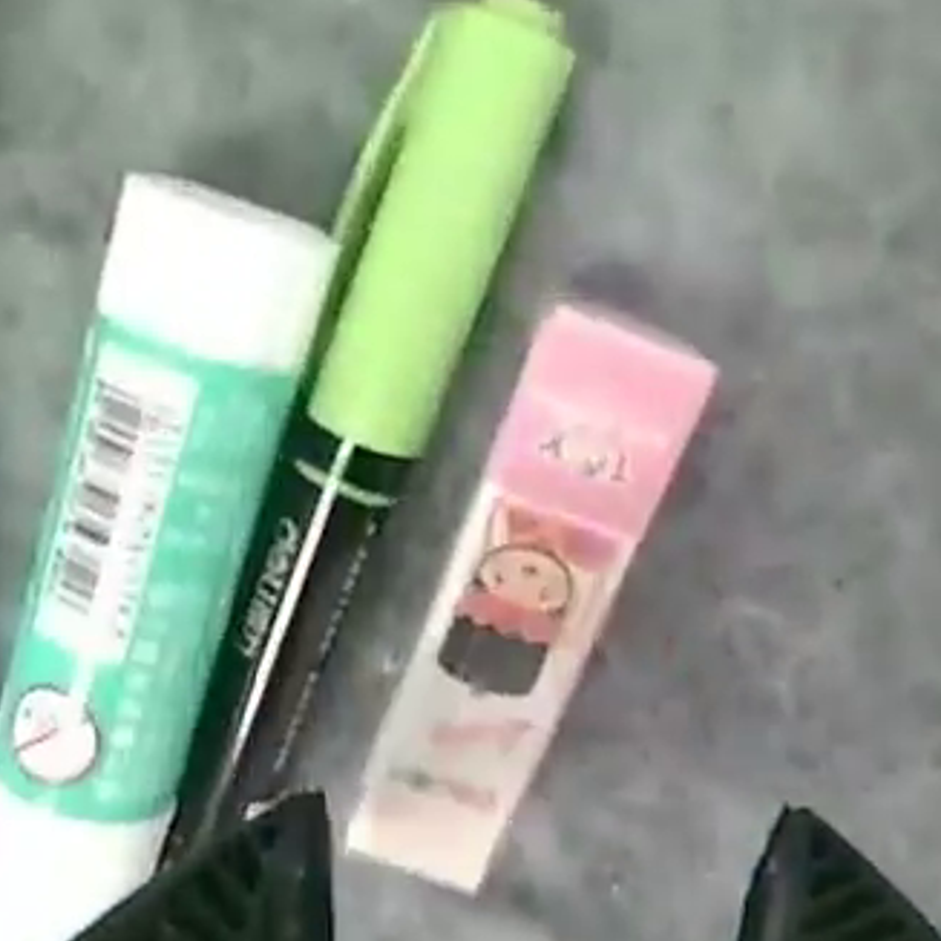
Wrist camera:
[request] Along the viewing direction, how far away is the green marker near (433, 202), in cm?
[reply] about 11.5 centimetres
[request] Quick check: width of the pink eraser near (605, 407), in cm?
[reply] about 1.6 centimetres
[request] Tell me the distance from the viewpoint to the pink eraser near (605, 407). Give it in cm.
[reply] about 11.8 centimetres
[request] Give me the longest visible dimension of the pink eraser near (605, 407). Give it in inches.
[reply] about 2.3 inches
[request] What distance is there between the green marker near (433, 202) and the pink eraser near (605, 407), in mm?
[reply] about 24 millimetres
